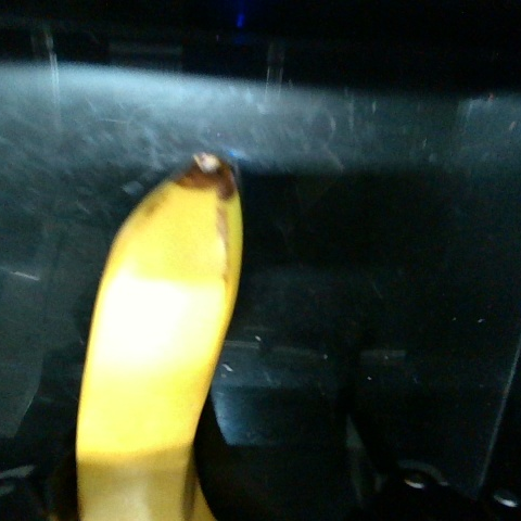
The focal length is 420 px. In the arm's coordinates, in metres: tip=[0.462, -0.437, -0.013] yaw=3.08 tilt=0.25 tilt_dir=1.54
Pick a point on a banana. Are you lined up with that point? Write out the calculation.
Banana: pixel (160, 370)
Spot straight below the gripper: (227, 424)
Gap right in the picture ≈ -0.015 m
Gap up in the picture ≈ 0.048 m
Picture right, in the arm's axes = (cos(yaw), sin(yaw)) = (cos(3.08), sin(3.08)) = (-0.998, 0.062)
Picture up, in the arm's axes = (-sin(yaw), cos(yaw)) = (-0.062, -0.998)
Move = gap right × picture right + gap up × picture up = -0.015 × (-0.998, 0.062) + 0.048 × (-0.062, -0.998) = (0.012, -0.049) m
Goal = tip + move = (0.462, -0.437) + (0.012, -0.049) = (0.474, -0.486) m
Distance to move = √(0.012² + (-0.049)²) = 0.050 m
Lined up (within 0.02 m)? 0.050 ≥ 0.02, so no
